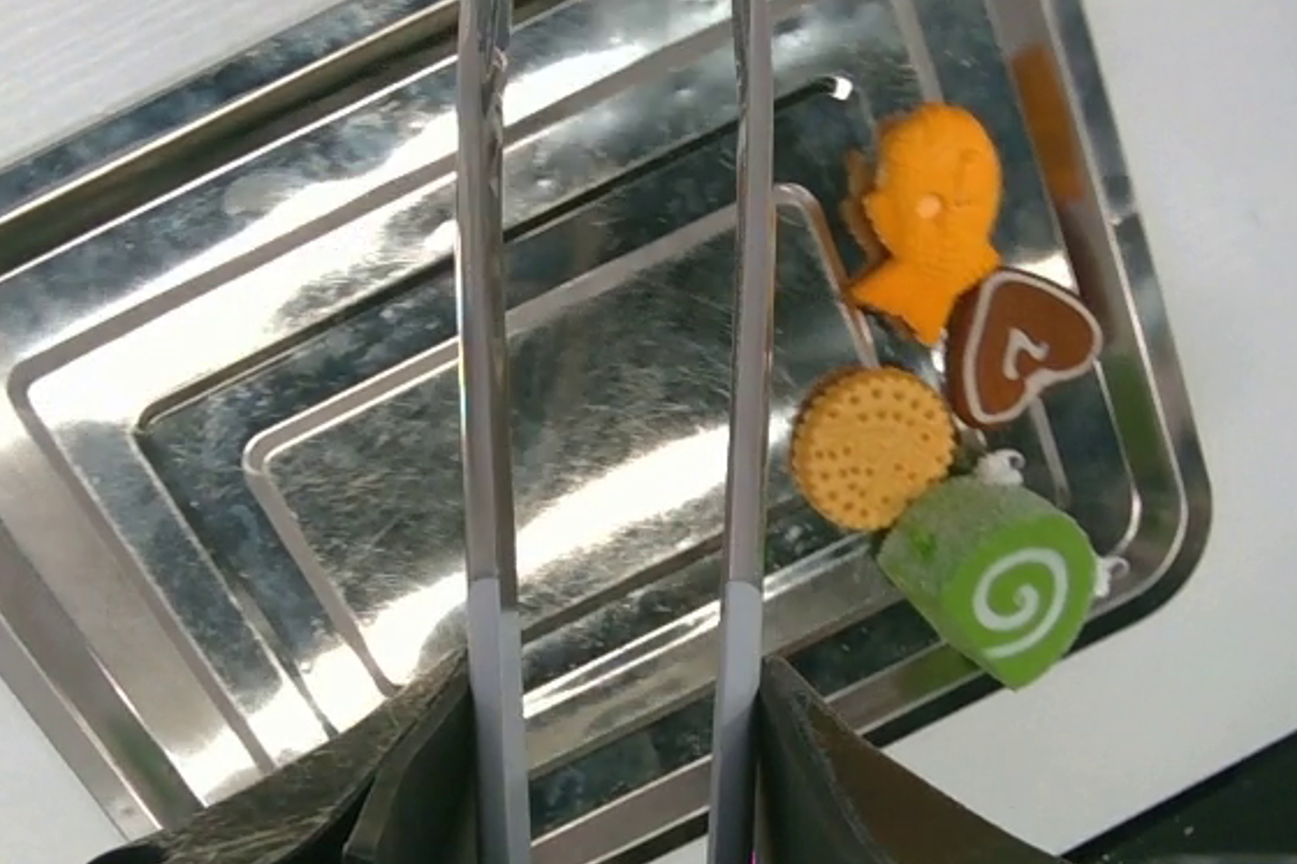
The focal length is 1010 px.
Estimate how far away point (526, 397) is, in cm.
28.7
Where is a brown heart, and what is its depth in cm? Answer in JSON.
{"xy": [1022, 343], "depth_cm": 29.5}
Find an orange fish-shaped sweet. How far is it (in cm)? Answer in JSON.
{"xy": [934, 198], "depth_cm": 27.3}
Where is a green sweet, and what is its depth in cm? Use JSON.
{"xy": [987, 557], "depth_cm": 27.7}
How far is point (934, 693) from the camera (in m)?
0.329
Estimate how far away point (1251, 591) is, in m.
0.346
